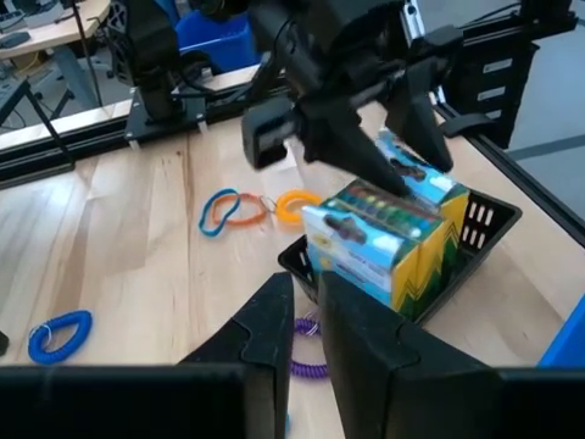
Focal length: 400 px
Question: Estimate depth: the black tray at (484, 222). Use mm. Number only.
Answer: 322

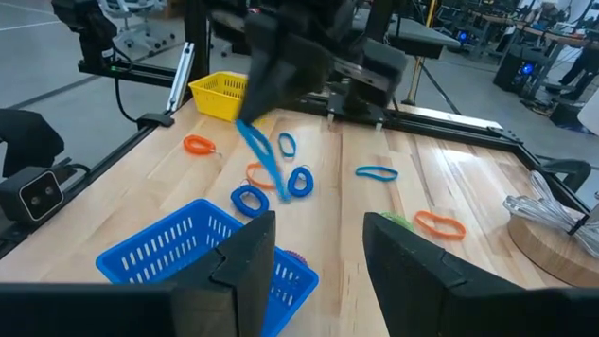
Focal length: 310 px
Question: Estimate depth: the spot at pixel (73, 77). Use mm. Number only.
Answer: 2643

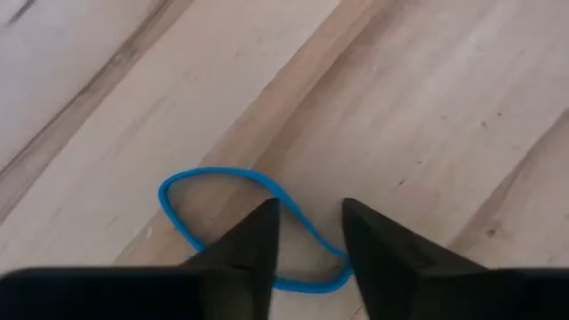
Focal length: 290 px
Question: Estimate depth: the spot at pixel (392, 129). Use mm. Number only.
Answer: 103

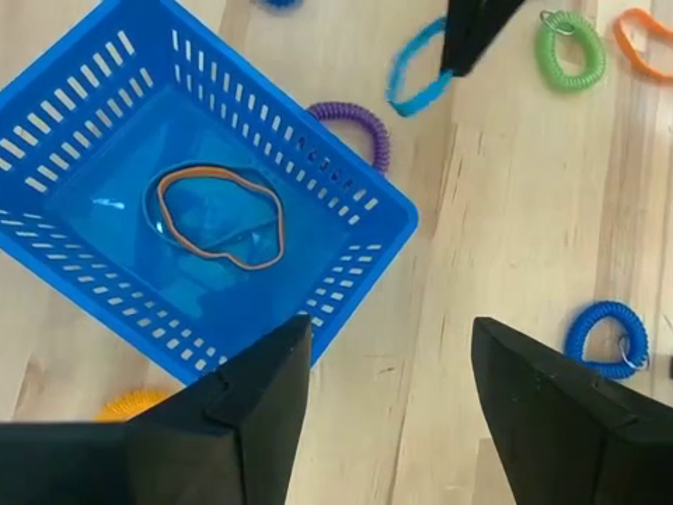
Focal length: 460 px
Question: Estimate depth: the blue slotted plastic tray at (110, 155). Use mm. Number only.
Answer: 227

